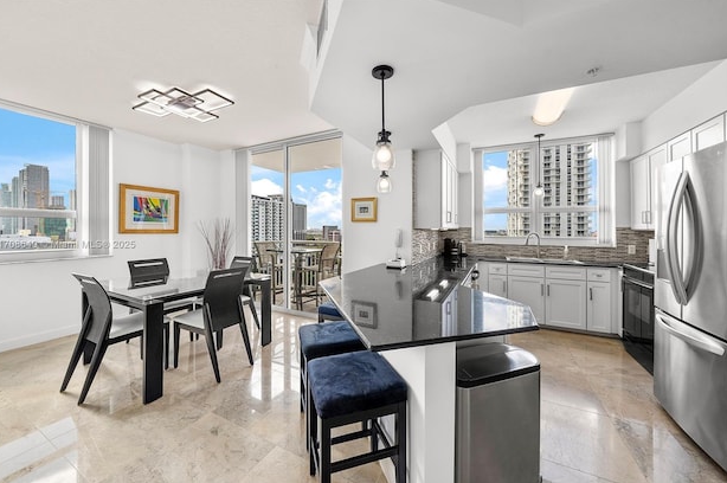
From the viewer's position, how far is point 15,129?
137 inches

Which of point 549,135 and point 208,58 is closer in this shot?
point 208,58

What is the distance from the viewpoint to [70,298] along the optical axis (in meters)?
3.79

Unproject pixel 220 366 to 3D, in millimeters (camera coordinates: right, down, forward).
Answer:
(-1334, 1170, 2897)

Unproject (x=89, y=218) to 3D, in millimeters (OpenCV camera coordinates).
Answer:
(-3503, -293, 3976)

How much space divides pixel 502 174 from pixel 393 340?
14.7 ft

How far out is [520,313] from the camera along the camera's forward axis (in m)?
1.43

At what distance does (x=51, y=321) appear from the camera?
3615 mm

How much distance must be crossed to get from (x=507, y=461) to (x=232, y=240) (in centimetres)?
501

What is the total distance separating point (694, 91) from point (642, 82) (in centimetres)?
46

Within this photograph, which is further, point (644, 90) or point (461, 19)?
point (644, 90)

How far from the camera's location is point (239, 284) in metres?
2.91

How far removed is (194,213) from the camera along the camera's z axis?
5.07 metres

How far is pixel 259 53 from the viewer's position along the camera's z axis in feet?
7.92

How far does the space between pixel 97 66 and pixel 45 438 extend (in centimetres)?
277

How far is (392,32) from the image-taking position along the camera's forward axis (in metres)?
1.42

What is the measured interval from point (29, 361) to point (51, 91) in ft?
8.67

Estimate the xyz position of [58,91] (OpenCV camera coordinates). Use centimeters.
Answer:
(-300, -147, 308)

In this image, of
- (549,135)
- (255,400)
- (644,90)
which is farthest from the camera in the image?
(549,135)

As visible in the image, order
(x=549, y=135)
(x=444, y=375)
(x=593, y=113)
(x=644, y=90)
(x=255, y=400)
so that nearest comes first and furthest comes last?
1. (x=444, y=375)
2. (x=255, y=400)
3. (x=644, y=90)
4. (x=593, y=113)
5. (x=549, y=135)

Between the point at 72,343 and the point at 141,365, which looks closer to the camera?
the point at 141,365

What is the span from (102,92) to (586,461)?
4.88 m

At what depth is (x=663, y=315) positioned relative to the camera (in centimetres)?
216
